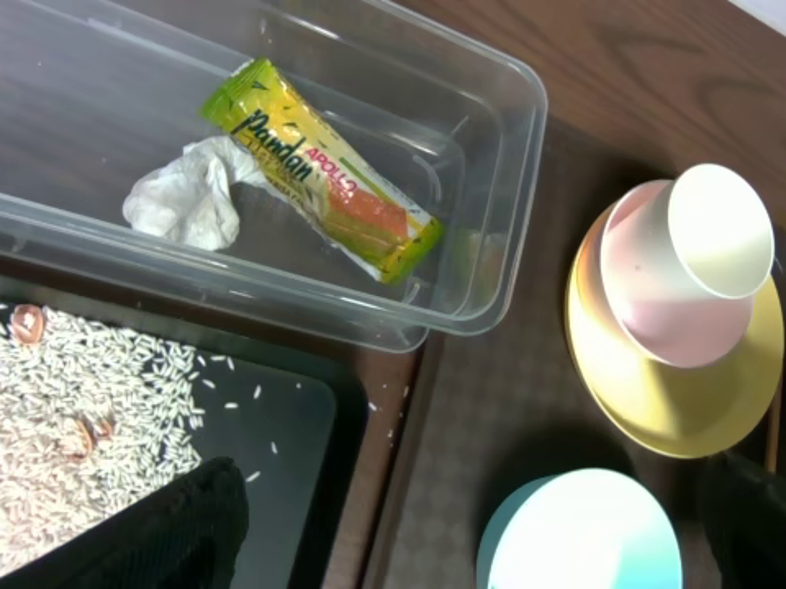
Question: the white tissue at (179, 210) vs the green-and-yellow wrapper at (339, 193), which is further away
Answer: The more distant is the green-and-yellow wrapper.

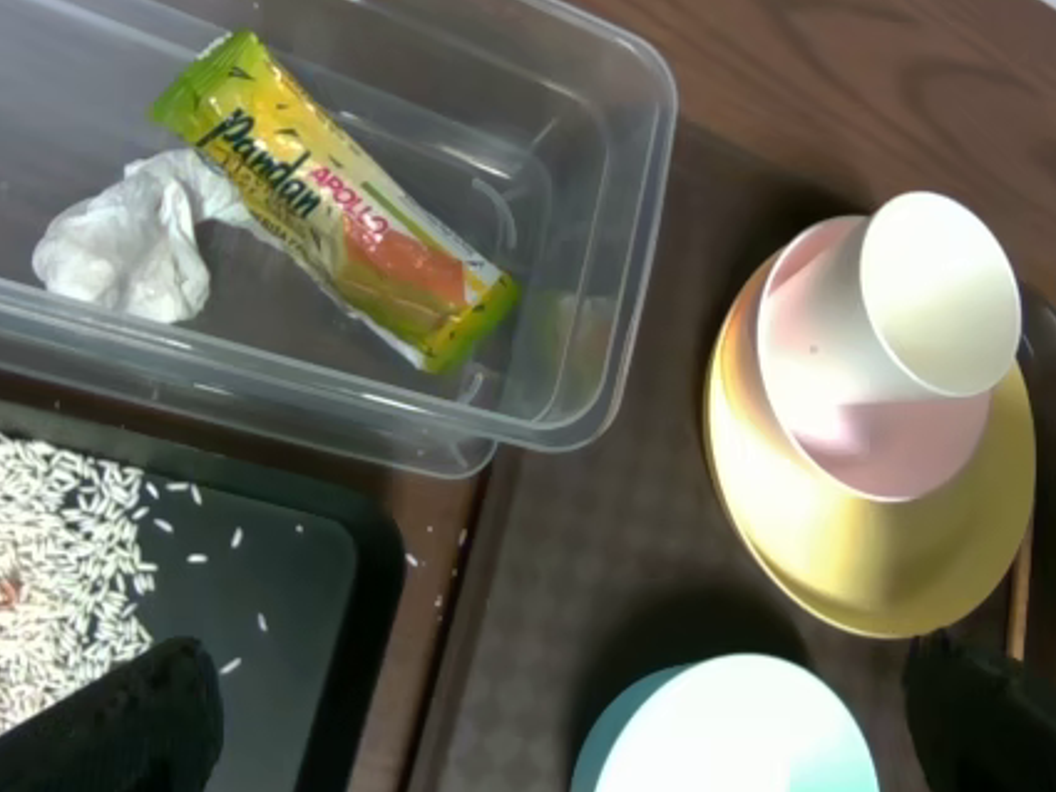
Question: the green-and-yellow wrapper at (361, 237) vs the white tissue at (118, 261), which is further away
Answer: The more distant is the green-and-yellow wrapper.

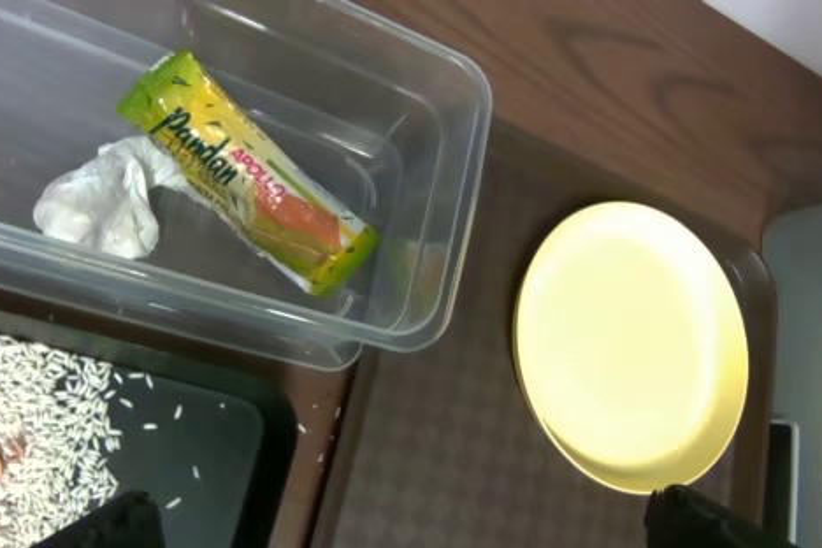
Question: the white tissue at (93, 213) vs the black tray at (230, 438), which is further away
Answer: The more distant is the black tray.

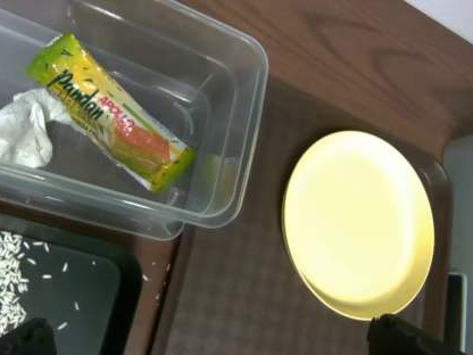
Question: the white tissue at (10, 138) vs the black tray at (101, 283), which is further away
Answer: The more distant is the black tray.

